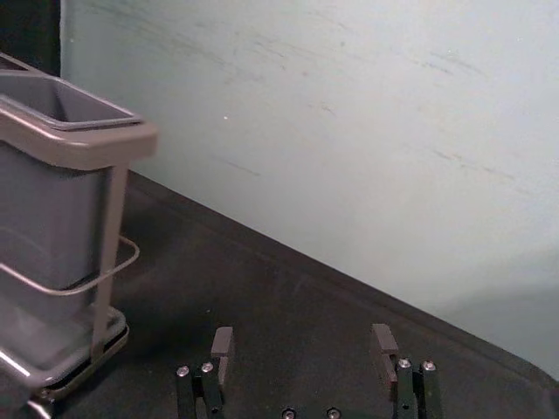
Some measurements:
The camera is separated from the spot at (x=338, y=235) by 73.6 centimeters.
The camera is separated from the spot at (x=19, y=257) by 17.6 centimeters.
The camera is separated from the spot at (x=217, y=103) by 72.0 centimeters.
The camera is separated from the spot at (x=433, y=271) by 69.7 centimeters.
